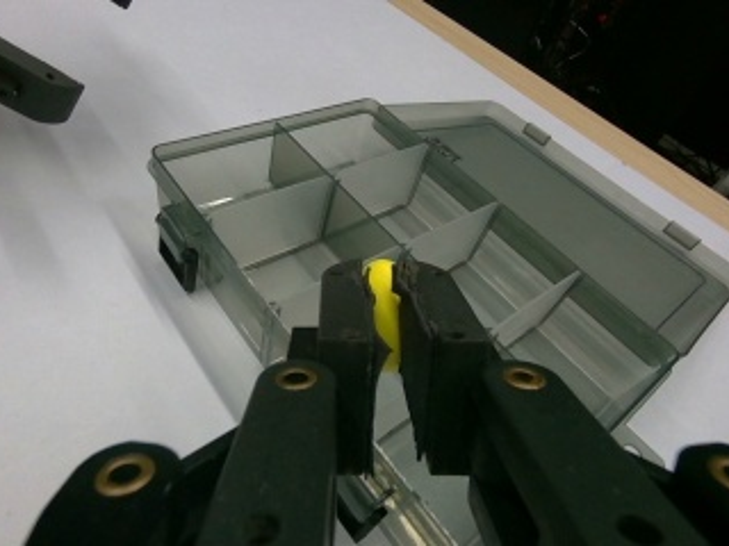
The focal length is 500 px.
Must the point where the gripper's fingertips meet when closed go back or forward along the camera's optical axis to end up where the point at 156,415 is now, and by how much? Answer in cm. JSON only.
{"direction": "forward", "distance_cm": 6.2}

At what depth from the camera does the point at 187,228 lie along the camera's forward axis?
0.192m

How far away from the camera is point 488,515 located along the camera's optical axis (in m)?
0.069

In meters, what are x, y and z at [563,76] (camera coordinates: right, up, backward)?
(0.730, 0.725, -1.849)

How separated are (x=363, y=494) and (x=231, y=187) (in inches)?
6.57

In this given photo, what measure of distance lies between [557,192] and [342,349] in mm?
291

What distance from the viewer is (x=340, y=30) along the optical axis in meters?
0.428

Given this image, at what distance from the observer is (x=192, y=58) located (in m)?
0.343

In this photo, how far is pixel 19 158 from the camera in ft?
0.788

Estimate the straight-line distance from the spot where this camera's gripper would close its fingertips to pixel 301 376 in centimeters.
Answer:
4.4

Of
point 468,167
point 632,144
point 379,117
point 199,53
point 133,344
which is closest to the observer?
point 133,344

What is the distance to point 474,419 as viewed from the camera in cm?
7.5

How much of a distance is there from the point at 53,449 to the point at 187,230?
89 millimetres

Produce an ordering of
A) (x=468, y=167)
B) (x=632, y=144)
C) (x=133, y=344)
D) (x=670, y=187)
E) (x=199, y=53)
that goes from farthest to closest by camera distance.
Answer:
(x=632, y=144) > (x=670, y=187) > (x=199, y=53) > (x=468, y=167) > (x=133, y=344)

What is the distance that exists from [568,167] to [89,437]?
330mm

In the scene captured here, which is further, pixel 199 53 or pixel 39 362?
pixel 199 53

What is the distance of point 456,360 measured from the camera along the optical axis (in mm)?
76

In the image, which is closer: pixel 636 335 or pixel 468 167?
pixel 636 335

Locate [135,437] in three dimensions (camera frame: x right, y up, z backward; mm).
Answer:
(-80, -58, -167)

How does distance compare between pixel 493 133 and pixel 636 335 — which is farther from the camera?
pixel 493 133

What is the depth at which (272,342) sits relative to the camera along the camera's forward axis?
17.5cm

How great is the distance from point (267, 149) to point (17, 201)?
120 millimetres

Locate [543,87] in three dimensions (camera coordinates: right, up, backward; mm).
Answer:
(176, 183, -495)

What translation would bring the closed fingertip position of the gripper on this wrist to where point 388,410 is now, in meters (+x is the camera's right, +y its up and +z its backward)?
(0.006, -0.046, -0.082)

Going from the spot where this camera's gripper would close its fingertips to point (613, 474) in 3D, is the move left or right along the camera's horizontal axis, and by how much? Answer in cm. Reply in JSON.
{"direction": "right", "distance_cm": 2.3}

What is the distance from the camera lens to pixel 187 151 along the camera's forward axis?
21.8 cm

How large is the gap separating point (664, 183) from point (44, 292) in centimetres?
45.1
